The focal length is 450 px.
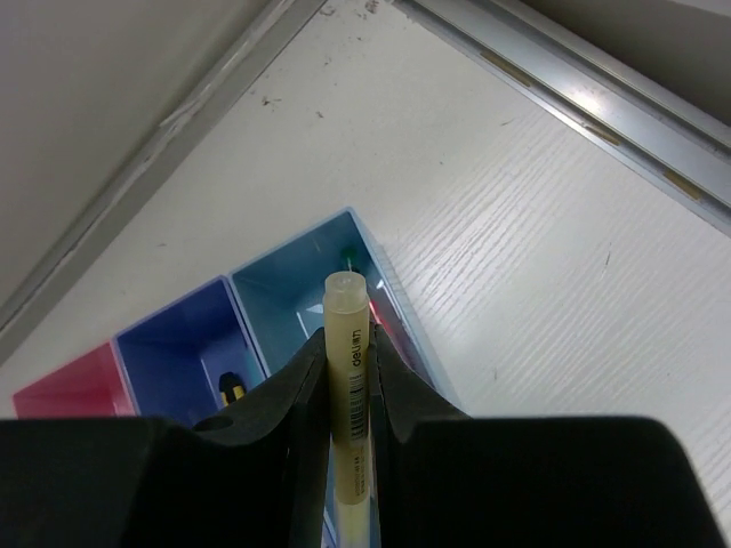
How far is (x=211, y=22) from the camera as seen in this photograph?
0.331 metres

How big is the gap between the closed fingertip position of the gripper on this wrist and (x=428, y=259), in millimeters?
143

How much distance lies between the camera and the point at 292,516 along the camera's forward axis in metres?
0.067

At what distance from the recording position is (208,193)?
32.9 cm

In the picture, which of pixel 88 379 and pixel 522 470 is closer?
pixel 522 470

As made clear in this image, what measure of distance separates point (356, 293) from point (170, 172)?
11.11 inches

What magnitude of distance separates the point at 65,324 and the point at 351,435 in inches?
12.09

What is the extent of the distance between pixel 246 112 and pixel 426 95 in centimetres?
13.3

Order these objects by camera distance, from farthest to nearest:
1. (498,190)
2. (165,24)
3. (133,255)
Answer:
(133,255), (165,24), (498,190)

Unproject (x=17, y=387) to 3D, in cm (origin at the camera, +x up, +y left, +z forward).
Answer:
(-8.4, 26.7, 34.0)

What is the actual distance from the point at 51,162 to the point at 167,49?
0.115 m

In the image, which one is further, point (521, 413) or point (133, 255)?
point (133, 255)

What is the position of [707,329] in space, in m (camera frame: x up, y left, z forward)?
(-0.028, -0.183, 0.240)

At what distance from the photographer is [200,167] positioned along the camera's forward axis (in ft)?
1.097

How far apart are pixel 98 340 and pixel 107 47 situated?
0.202 metres

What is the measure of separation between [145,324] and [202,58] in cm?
22.0

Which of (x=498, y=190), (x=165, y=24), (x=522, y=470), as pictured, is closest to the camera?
(x=522, y=470)

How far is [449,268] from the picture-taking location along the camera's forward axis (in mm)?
278

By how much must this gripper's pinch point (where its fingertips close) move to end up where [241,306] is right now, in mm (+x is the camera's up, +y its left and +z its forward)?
(5, 58, 77)

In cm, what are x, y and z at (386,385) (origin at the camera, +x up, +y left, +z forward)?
(-2.2, -0.4, 9.3)

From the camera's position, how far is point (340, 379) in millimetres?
122

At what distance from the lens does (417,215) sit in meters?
0.288

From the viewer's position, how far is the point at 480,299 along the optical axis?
270 millimetres

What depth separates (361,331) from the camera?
11.8 centimetres

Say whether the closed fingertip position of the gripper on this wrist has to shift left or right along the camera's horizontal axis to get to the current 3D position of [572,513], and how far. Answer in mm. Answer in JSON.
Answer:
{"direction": "right", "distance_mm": 19}

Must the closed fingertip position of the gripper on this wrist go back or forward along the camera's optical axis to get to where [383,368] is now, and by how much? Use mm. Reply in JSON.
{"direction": "back", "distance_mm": 45}

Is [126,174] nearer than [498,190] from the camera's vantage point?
No
